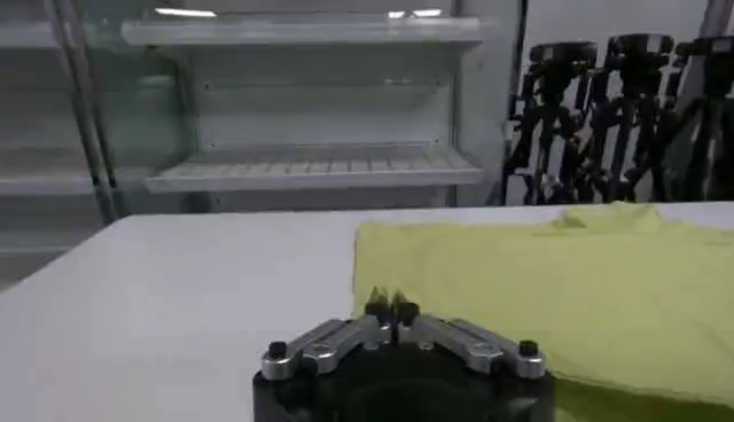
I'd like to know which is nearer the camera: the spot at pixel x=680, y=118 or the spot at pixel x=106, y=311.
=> the spot at pixel x=106, y=311
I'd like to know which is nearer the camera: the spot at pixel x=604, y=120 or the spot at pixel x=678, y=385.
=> the spot at pixel x=678, y=385
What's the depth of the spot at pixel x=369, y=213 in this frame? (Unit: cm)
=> 55.1 centimeters
